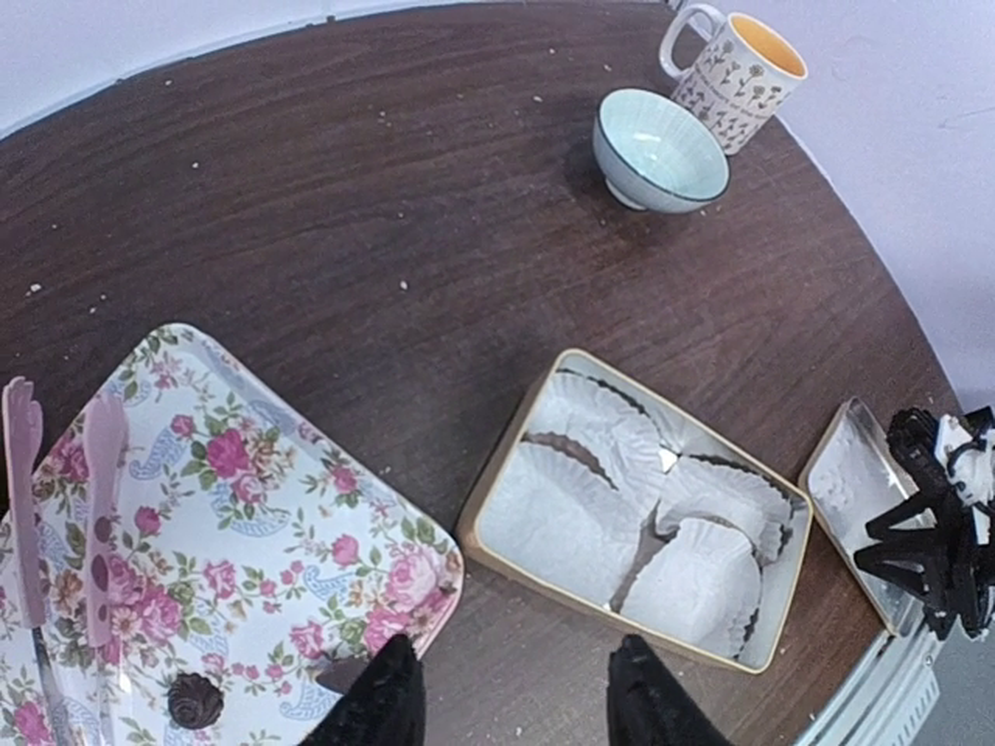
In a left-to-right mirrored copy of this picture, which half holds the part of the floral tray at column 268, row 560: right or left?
right

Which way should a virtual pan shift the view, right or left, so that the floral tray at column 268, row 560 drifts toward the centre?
left

